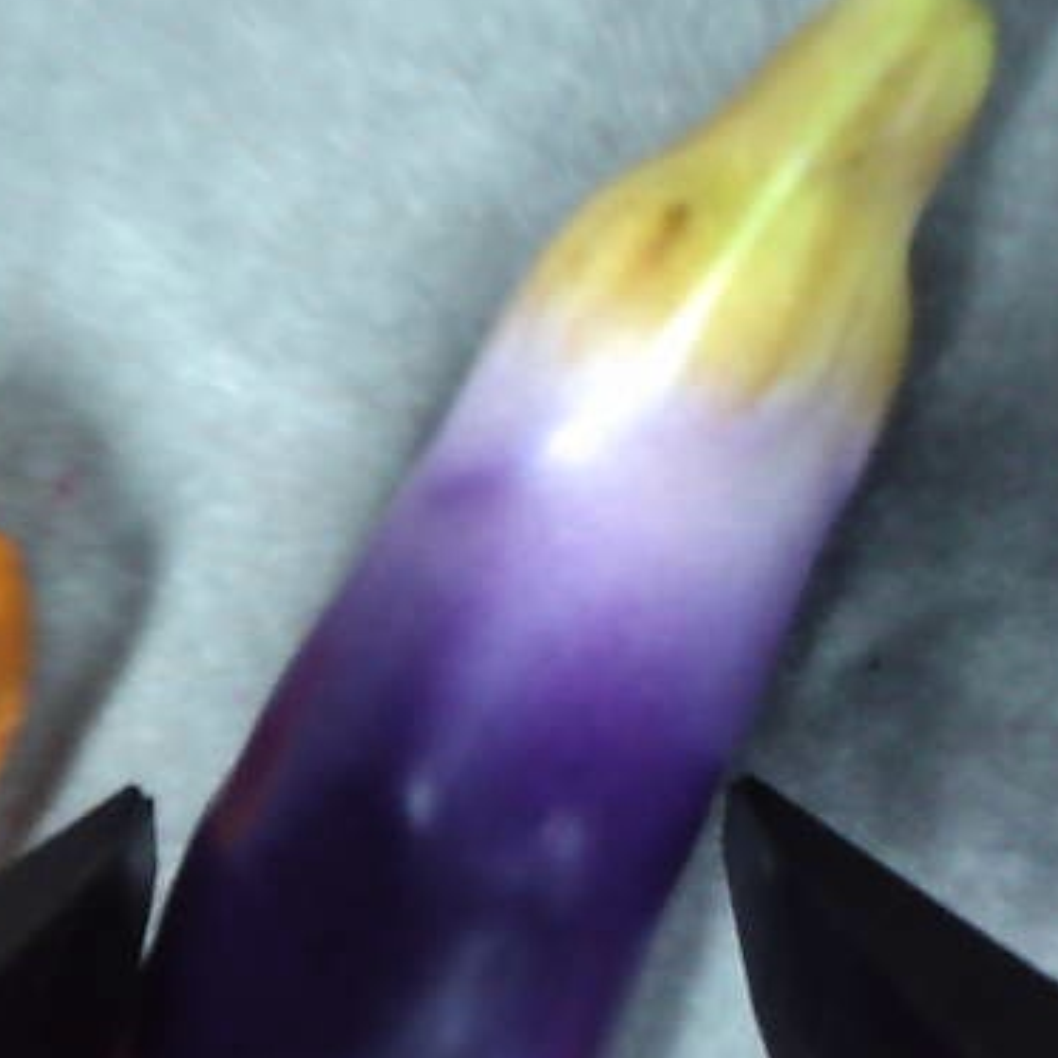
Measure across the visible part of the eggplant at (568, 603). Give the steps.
Actual size ≈ 3.5 cm
Edge pixels: (376, 522), (760, 685)
Size in the image = √((760 - 376)² + (685 - 522)²) = 417 px
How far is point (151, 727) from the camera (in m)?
0.148
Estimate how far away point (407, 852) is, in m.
0.094
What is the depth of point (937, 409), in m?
0.121
